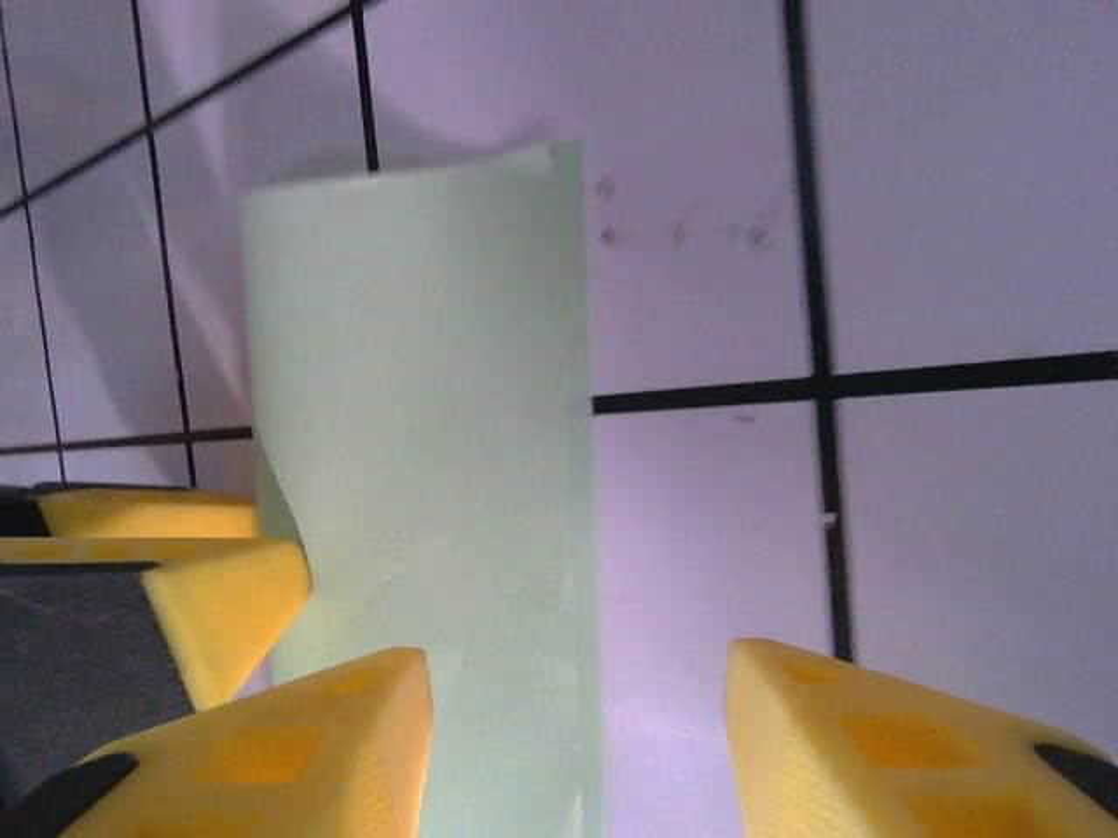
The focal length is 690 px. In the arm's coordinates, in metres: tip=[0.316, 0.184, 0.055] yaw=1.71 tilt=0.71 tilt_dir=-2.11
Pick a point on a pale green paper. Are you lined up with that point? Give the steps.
Pale green paper: at (421, 344)
Where the gripper would land if lowered straight down: (703, 597)
Error right in the picture ≈ -0.068 m
Error up in the picture ≈ 0.051 m
Picture right, in the arm's axes = (cos(yaw), sin(yaw)) = (cos(1.71), sin(1.71)) = (-0.139, 0.990)
Picture up, in the arm's axes = (-sin(yaw), cos(yaw)) = (-0.990, -0.139)
Move = error right × picture right + error up × picture up = -0.068 × (-0.139, 0.990) + 0.051 × (-0.990, -0.139) = (-0.041, -0.074) m
Target = tip + move = (0.316, 0.184) + (-0.041, -0.074) = (0.275, 0.110) m
Length of the move = √((-0.041)² + (-0.074)²) = 0.085 m
Lined up (within 0.02 m)? 0.085 ≥ 0.02, so no
